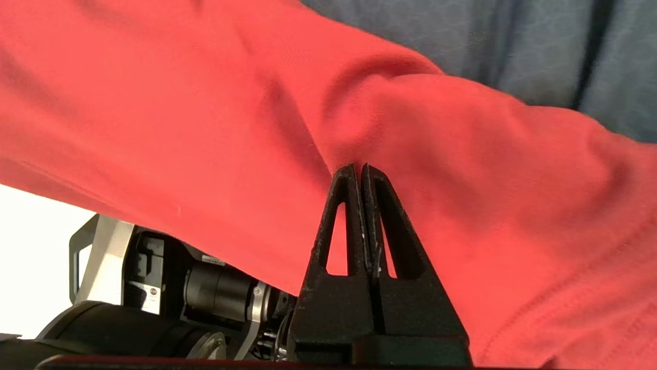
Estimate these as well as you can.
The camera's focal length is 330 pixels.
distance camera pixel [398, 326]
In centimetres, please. ~7.4 centimetres
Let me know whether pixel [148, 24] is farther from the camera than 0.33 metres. no
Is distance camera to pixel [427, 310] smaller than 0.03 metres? no
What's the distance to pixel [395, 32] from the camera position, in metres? ~0.129 metres
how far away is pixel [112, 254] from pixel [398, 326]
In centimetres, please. ~62.8 centimetres
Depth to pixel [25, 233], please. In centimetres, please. ~62.9 centimetres
